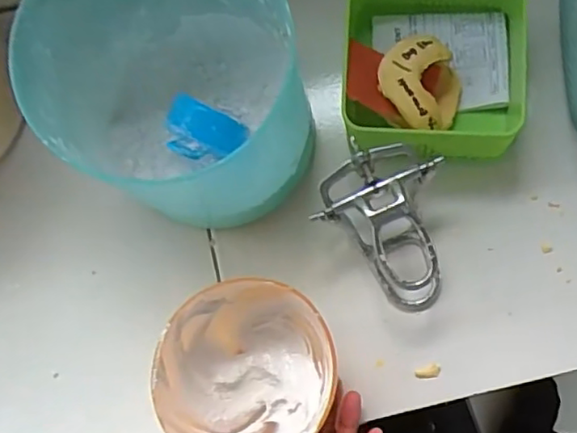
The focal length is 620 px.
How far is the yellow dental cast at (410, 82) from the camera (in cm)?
47.0
